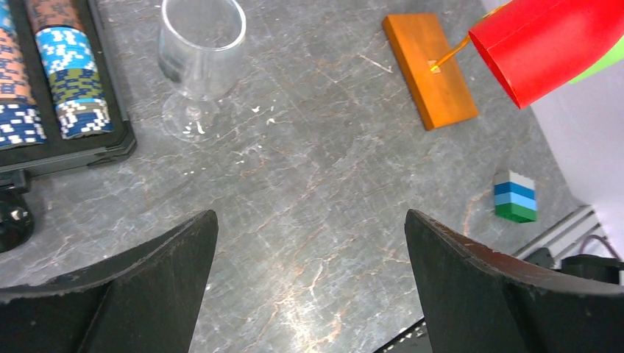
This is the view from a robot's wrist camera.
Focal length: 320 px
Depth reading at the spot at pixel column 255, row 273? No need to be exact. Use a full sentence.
The distance from the camera to the spot at pixel column 255, row 273 comes out to 0.37 m.
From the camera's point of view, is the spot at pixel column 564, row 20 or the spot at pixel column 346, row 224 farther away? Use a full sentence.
In terms of distance to the camera, between the spot at pixel column 346, row 224 and the spot at pixel column 564, row 20 the larger belongs to the spot at pixel column 346, row 224.
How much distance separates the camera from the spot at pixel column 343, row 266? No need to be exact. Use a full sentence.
The estimated depth of the spot at pixel column 343, row 266 from the camera is 0.42 m.
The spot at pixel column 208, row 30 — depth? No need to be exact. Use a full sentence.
In camera coordinates, the spot at pixel column 208, row 30 has a depth of 0.26 m.
